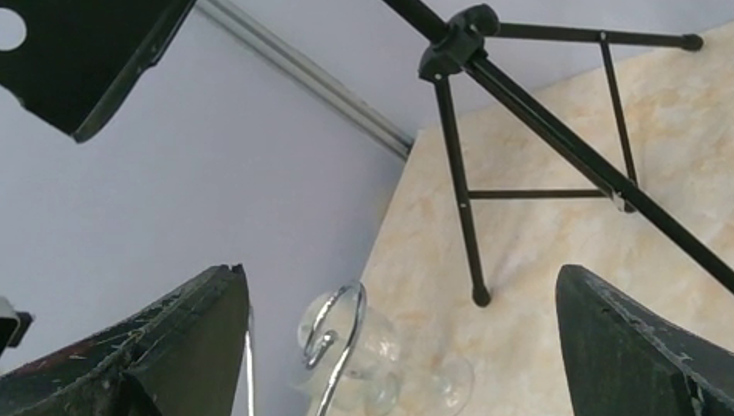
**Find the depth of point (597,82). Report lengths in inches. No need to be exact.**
31 in

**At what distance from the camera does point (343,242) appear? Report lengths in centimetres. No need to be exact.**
105 cm

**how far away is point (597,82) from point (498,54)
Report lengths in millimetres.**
135 mm

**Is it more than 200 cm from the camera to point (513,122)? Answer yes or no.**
no

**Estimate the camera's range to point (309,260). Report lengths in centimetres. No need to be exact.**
101 cm

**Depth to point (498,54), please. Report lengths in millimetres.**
849 mm

